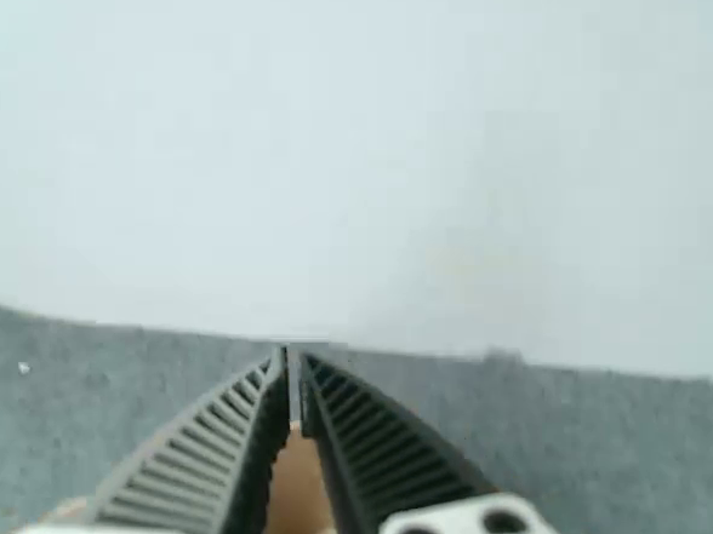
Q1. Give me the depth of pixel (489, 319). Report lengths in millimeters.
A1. roughly 428 mm

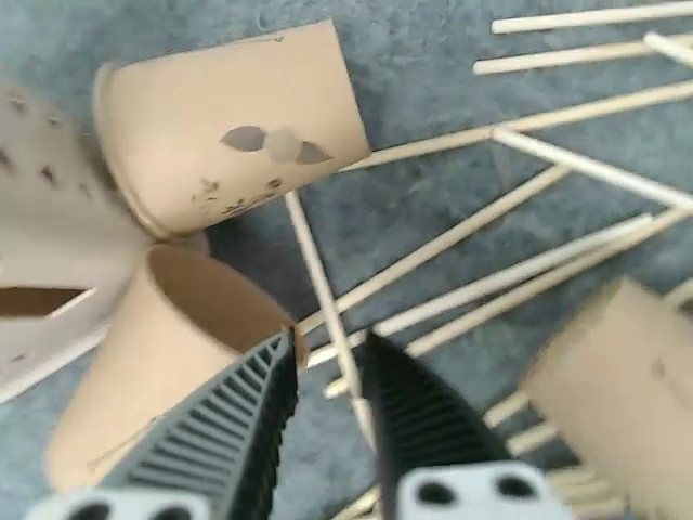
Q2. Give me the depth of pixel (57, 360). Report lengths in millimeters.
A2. roughly 219 mm

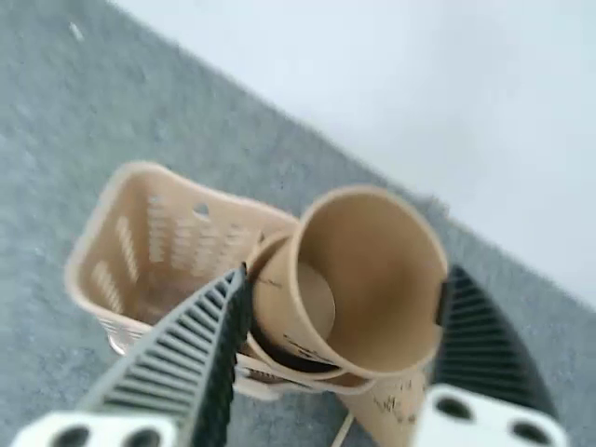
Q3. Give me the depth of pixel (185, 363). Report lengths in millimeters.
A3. roughly 90 mm

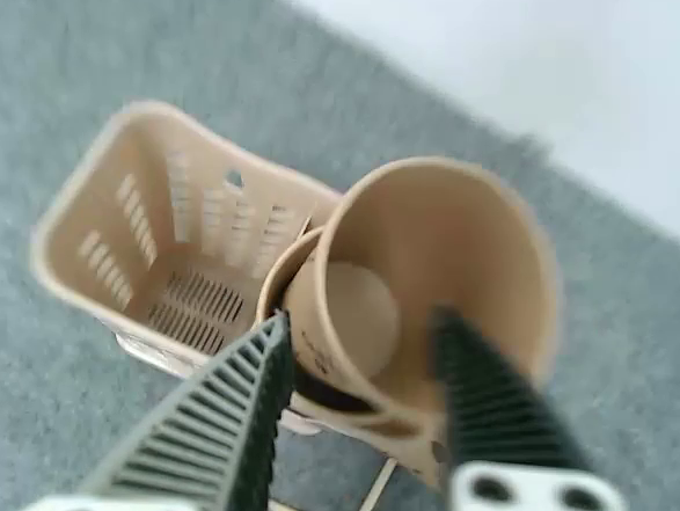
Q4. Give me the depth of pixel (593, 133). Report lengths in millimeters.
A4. roughly 387 mm

